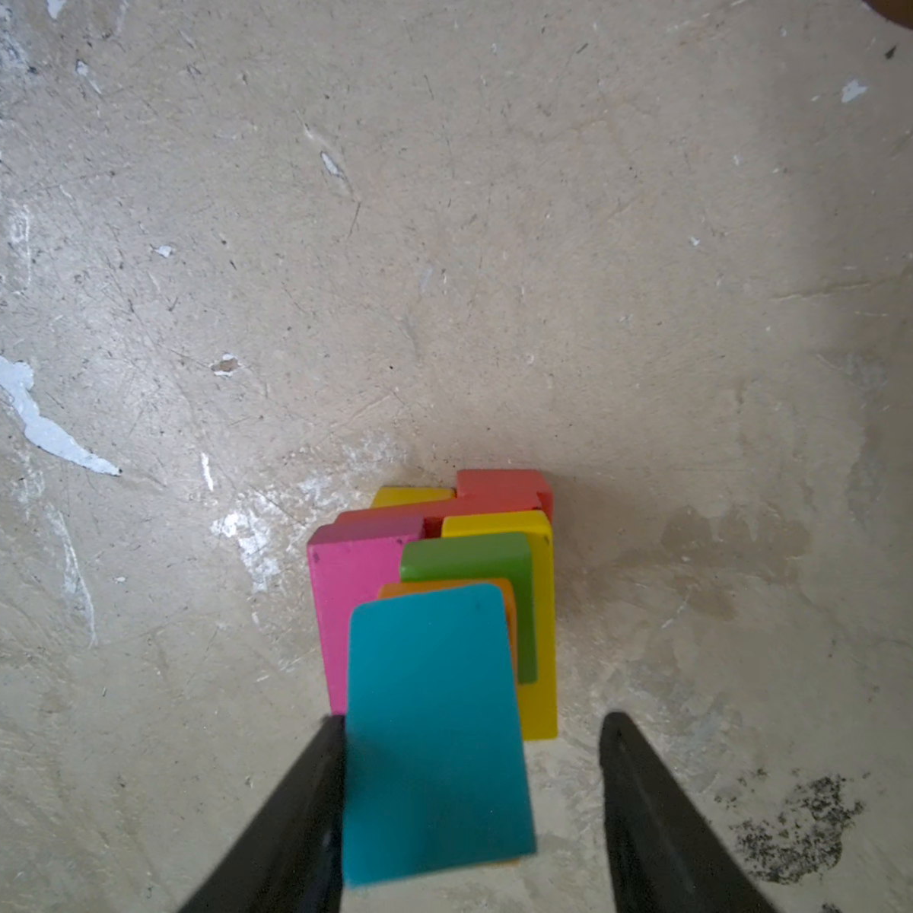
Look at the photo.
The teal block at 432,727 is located 13 mm from the end effector's fingertips.
